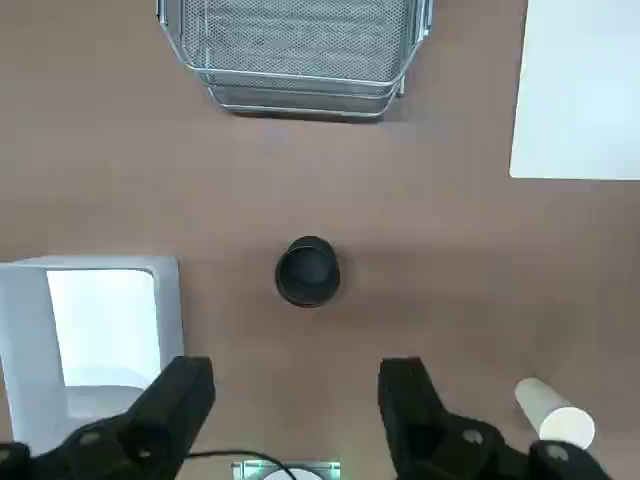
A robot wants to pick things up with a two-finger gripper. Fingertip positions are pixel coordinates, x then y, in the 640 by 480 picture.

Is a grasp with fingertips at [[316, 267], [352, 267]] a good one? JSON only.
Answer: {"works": true}

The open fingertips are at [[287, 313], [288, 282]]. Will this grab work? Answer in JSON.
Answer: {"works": false, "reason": "finger_hits_object"}

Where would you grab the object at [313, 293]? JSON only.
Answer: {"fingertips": [[322, 276], [345, 281]]}

